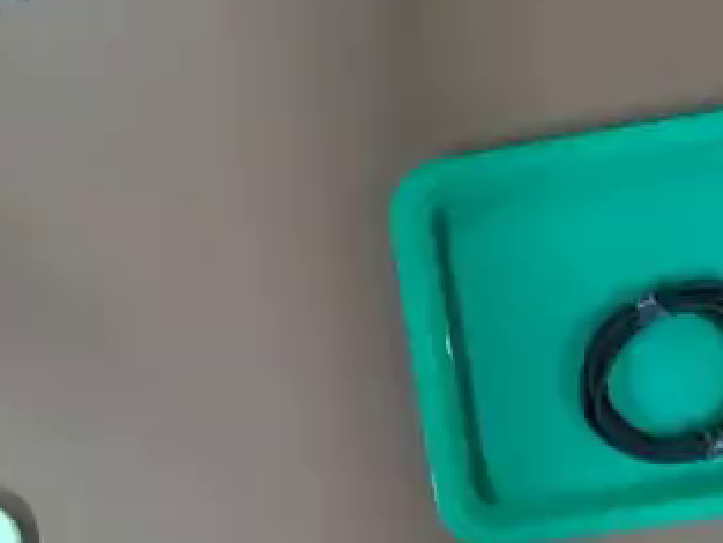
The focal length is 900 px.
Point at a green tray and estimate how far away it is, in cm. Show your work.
Pixel: (523, 243)
Edge pixels: (634, 125), (693, 518)
Apparent span = sqrt((693 - 634)^2 + (518 - 125)^2) = 397 px
True span ≈ 26.6 cm
Distance = focal length * true span / apparent span = 900 * 26.6 / 397 = 60.3 cm
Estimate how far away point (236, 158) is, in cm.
63.9
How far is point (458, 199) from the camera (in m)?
0.625
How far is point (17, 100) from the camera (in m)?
0.649
